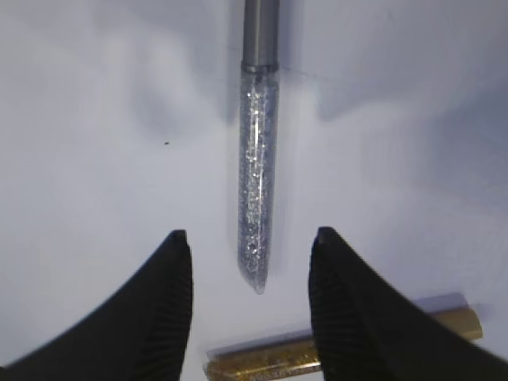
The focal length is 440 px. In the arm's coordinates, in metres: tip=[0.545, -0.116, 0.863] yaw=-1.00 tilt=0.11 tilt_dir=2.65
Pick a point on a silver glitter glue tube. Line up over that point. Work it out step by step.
Silver glitter glue tube: at (256, 157)
Spot straight below the gripper: (259, 149)
Gap right in the picture ≈ -0.001 m
Gap up in the picture ≈ -0.004 m
Picture right, in the arm's axes = (cos(yaw), sin(yaw)) = (cos(-1.00), sin(-1.00)) = (0.540, -0.841)
Picture up, in the arm's axes = (-sin(yaw), cos(yaw)) = (0.841, 0.540)
Move = gap right · picture right + gap up · picture up = -0.001 · (0.540, -0.841) + (-0.004) · (0.841, 0.540) = (-0.004, -0.001) m
New position = tip + move = (0.545, -0.116) + (-0.004, -0.001) = (0.541, -0.117) m
Length of the move = √((-0.004)² + (-0.001)²) = 0.004 m
Lined up to begin with (within 0.02 m)? 0.004 < 0.02, so yes
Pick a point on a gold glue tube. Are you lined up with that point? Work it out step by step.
Gold glue tube: at (285, 359)
Spot straight below the gripper: (259, 149)
Gap right in the picture ≈ 0.014 m
Gap up in the picture ≈ -0.109 m
Picture right, in the arm's axes = (cos(yaw), sin(yaw)) = (cos(-1.00), sin(-1.00)) = (0.540, -0.841)
Picture up, in the arm's axes = (-sin(yaw), cos(yaw)) = (0.841, 0.540)
Move = gap right · picture right + gap up · picture up = 0.014 · (0.540, -0.841) + (-0.109) · (0.841, 0.540) = (-0.084, -0.071) m
New position = tip + move = (0.545, -0.116) + (-0.084, -0.071) = (0.461, -0.187) m
Length of the move = √((-0.084)² + (-0.071)²) = 0.110 m
Lined up (within 0.02 m)? 0.110 ≥ 0.02, so no
